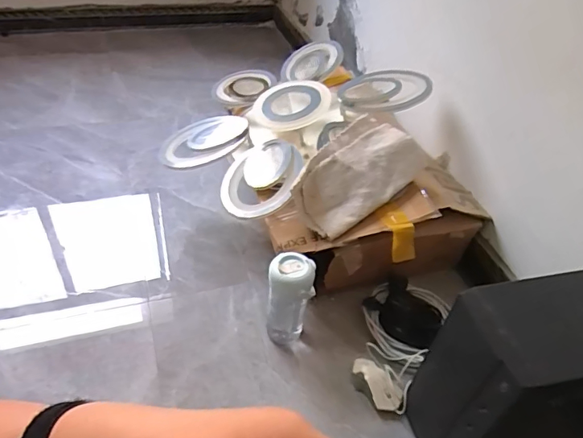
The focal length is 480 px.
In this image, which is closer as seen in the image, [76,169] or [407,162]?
[407,162]

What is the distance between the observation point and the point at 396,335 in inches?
40.13

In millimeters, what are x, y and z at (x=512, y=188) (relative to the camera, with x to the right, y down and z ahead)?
(489, -67, 1072)

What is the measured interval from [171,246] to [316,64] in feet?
2.03

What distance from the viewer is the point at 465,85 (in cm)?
120.6

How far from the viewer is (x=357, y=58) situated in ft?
5.14

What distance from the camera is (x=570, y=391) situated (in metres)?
0.64

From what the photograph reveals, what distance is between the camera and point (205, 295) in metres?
1.09

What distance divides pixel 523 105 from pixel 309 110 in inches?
18.98

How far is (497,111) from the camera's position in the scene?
1129 mm

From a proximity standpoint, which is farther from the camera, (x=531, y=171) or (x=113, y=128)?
(x=113, y=128)

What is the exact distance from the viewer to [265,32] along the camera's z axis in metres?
2.07

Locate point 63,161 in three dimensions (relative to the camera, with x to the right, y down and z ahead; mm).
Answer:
(-644, -162, 1321)

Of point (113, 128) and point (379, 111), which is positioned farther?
point (113, 128)

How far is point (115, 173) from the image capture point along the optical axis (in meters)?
1.32

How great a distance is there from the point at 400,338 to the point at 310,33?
1.28 metres

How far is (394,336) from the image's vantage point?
102.4cm

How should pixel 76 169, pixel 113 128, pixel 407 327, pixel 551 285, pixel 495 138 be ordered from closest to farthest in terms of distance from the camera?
pixel 551 285 → pixel 407 327 → pixel 495 138 → pixel 76 169 → pixel 113 128

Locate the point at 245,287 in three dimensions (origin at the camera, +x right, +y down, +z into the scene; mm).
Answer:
(-108, 161, 1106)

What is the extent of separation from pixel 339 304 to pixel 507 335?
458 millimetres

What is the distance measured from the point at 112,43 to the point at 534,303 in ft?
6.12

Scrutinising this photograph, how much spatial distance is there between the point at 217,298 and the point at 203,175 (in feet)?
1.32

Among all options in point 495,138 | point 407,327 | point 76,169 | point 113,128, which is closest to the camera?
point 407,327
